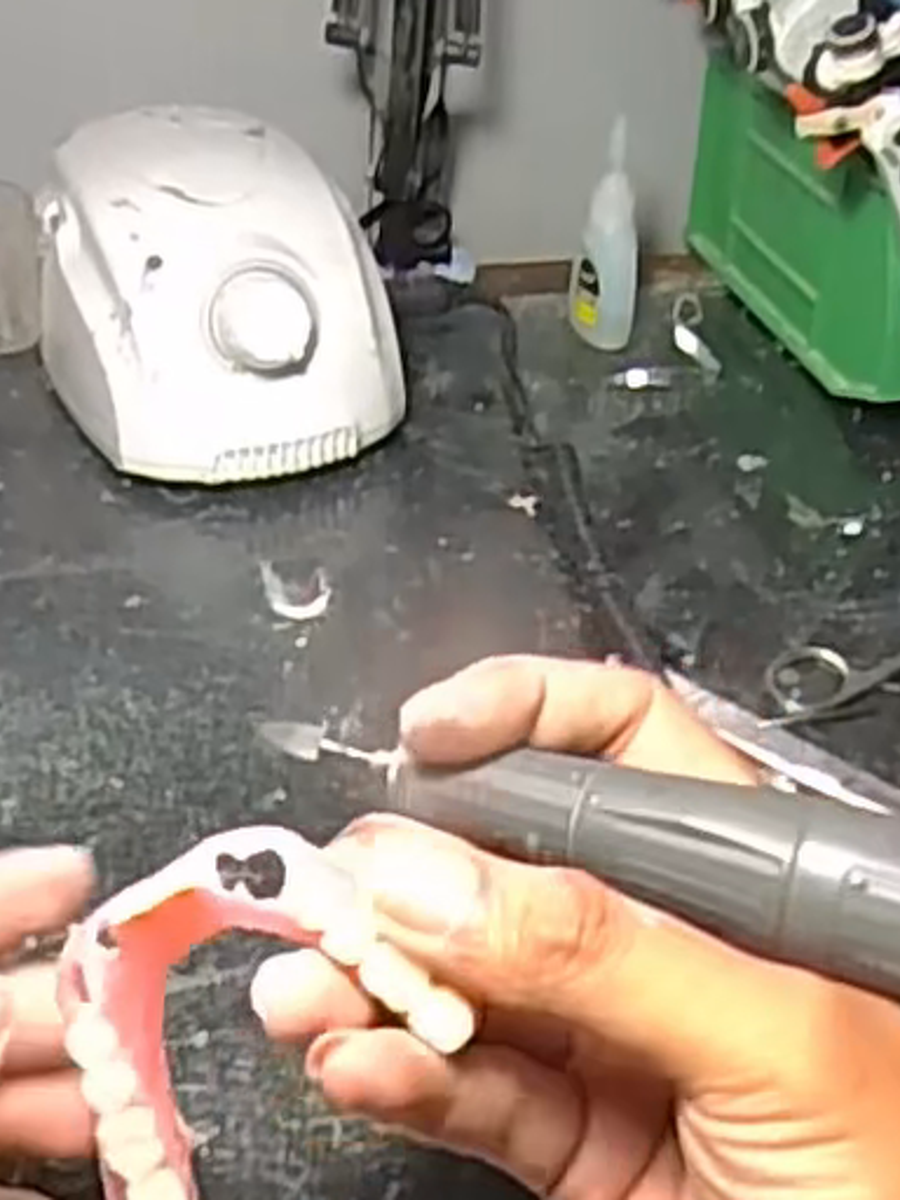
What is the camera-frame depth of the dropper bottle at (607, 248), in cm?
56.4
